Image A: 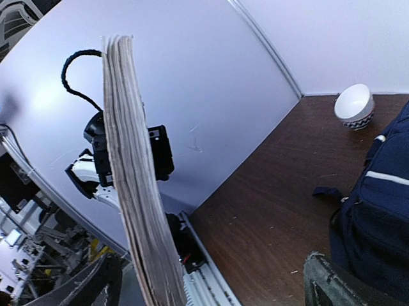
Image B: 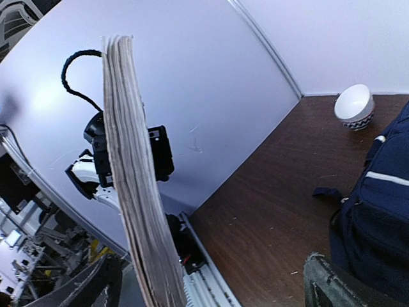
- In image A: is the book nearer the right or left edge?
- left
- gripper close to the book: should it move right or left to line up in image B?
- left
